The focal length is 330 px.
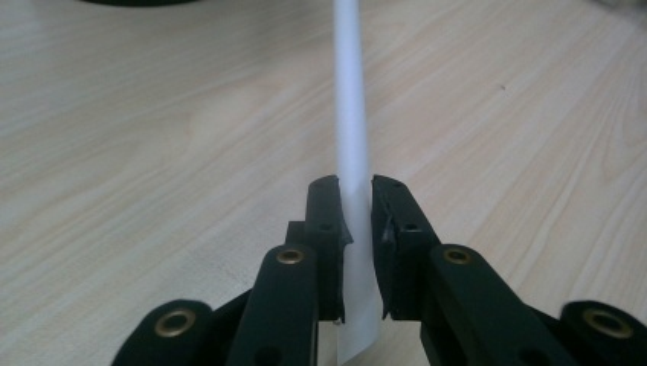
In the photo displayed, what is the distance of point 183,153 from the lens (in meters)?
0.164

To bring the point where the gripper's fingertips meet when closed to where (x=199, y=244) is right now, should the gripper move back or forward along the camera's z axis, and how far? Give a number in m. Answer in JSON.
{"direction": "forward", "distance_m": 0.027}

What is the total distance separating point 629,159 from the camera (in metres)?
0.200

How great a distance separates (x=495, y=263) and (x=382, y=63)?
0.470ft

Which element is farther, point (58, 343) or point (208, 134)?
point (208, 134)

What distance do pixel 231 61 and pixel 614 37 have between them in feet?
1.047

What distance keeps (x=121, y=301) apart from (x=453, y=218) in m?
0.148

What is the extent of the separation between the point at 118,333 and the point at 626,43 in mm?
405

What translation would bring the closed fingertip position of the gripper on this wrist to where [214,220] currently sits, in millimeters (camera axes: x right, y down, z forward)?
(-58, 9, 34)

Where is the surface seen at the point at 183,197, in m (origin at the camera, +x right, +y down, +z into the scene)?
(-0.064, 0.006, 0.151)

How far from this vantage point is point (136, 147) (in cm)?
16.3

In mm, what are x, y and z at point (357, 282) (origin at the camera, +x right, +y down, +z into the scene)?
(9, 28, 92)

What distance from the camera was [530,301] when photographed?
14.3 centimetres

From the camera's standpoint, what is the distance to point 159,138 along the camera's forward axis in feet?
0.551

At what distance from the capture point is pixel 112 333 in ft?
0.389

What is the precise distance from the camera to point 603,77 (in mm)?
247

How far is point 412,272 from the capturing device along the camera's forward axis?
0.259 ft

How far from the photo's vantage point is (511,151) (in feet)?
0.631

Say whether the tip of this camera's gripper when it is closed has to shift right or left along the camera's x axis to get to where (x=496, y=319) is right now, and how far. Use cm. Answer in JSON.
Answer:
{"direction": "right", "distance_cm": 1.9}

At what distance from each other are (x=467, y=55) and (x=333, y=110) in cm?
12.2

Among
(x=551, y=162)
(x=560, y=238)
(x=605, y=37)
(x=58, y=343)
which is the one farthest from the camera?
(x=605, y=37)

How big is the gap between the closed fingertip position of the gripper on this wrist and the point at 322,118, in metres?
0.088

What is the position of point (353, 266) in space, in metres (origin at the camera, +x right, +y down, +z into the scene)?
(0.008, 0.023, 0.093)

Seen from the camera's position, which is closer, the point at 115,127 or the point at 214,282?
the point at 214,282

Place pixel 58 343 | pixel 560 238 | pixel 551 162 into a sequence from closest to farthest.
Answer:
1. pixel 58 343
2. pixel 560 238
3. pixel 551 162
